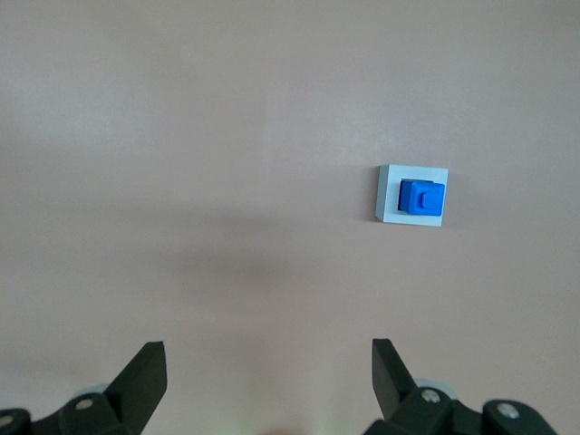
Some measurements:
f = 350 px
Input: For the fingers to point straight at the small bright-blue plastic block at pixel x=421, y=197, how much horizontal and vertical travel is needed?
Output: right: 19 cm / up: 4 cm
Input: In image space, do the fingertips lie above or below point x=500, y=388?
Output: above
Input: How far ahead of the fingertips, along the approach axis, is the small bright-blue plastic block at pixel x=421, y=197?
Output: 36 cm
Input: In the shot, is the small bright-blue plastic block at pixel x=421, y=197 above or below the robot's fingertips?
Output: above
